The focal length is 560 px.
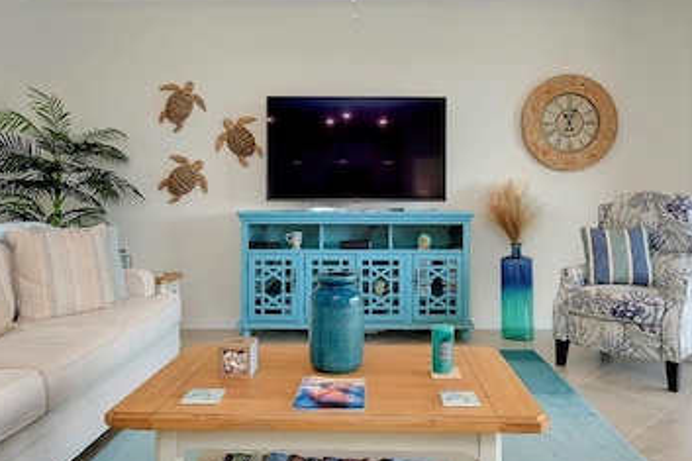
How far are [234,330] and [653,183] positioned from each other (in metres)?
3.38

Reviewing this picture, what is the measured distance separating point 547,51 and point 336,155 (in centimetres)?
180

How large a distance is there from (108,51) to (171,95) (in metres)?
0.59

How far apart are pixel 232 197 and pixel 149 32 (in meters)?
1.42

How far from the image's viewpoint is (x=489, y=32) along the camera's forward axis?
4.12m

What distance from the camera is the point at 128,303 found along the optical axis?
9.87 feet

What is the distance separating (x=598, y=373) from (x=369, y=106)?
7.61ft

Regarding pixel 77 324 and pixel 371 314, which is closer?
pixel 77 324

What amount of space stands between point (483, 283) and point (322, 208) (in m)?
1.35

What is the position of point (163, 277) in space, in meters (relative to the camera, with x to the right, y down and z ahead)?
(-1.15, 0.29, 3.62)

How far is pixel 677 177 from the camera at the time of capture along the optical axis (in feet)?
13.7

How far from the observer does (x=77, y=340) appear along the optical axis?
91.0 inches

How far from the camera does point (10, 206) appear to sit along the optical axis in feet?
12.1

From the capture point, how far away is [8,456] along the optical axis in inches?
72.4

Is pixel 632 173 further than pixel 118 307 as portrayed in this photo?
Yes

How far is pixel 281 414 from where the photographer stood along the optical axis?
153cm

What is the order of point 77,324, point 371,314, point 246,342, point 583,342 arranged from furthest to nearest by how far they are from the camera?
point 371,314, point 583,342, point 77,324, point 246,342

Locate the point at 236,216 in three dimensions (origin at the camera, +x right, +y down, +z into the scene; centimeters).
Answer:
(-83, -12, 427)

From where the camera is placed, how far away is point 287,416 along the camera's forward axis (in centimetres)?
152

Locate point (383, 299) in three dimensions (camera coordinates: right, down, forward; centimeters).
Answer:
(26, 46, 393)

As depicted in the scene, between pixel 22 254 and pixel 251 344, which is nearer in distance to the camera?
pixel 251 344

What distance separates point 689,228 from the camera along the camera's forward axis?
127 inches

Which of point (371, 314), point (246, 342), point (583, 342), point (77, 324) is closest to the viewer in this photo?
point (246, 342)
